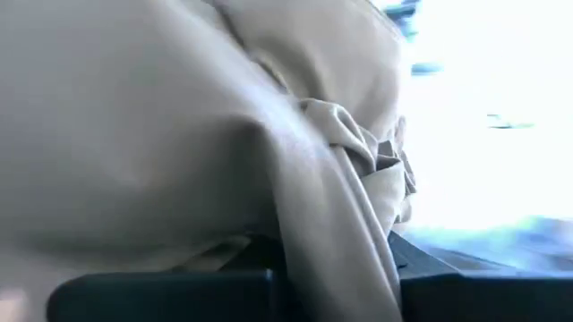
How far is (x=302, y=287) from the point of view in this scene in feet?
0.217

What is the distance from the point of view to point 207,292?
0.116ft

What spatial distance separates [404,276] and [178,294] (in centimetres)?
4.1

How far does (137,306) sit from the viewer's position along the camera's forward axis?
3.6 centimetres

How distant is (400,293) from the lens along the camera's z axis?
0.173 feet

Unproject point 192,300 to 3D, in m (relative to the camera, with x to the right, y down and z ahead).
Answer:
(-0.012, 0.017, 0.036)

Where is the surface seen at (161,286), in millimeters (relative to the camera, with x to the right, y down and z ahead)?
(-16, 15, 35)

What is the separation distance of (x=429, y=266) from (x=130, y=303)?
5.5 cm

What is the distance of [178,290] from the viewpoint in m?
0.035

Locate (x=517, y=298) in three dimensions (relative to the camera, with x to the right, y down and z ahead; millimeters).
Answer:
(28, 17, 35)

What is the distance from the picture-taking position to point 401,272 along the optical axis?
58 mm

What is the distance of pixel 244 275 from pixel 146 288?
0.012 meters

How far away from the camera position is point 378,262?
0.205ft

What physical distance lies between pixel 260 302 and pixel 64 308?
0.025m

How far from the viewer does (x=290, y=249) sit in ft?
0.217

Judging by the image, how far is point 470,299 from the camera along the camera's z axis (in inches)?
1.42
